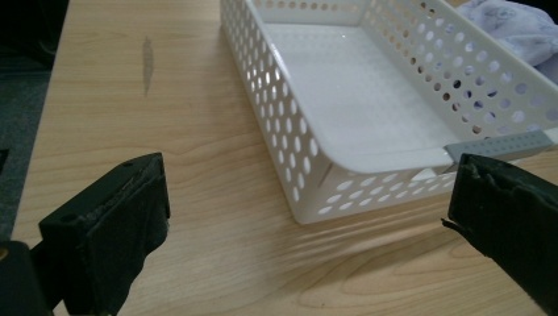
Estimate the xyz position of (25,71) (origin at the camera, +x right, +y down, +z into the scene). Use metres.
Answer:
(-1.022, -0.349, 1.144)

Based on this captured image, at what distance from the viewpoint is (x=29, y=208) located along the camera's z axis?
164 mm

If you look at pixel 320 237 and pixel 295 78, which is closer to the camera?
pixel 320 237

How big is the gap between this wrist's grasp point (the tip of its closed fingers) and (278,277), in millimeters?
82

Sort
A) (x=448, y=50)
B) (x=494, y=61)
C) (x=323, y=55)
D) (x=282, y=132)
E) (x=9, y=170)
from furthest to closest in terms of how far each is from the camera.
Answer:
(x=9, y=170), (x=323, y=55), (x=448, y=50), (x=494, y=61), (x=282, y=132)

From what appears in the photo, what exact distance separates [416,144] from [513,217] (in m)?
0.210

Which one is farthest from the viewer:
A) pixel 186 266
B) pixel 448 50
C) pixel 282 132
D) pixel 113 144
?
pixel 448 50

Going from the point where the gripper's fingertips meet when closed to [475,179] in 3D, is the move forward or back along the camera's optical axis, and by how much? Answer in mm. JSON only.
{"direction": "back", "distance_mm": 36}

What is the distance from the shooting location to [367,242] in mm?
192

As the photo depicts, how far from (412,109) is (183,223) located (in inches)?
9.75

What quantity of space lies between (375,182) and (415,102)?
19.2 cm

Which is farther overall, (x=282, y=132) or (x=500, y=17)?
(x=500, y=17)

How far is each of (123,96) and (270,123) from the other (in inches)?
5.00

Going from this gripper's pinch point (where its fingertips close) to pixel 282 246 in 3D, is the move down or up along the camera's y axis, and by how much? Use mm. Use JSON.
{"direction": "down", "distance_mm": 48}

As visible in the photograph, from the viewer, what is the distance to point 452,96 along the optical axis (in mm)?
281

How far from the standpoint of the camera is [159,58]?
27.1 cm

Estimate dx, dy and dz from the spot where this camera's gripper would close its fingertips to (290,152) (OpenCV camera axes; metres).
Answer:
(-0.003, -0.011, 0.062)

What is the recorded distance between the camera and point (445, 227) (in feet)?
0.693

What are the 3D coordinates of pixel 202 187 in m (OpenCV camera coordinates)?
(-0.052, 0.020, 0.194)

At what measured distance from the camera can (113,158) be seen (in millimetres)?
195

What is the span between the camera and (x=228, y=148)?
220 millimetres

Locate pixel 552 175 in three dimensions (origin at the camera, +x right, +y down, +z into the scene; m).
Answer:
(0.265, 0.017, 0.275)

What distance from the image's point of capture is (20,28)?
106.4cm

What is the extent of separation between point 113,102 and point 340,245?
0.203 metres

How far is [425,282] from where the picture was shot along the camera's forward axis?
182mm

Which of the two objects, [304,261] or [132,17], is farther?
[132,17]

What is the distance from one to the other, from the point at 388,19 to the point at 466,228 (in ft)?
1.089
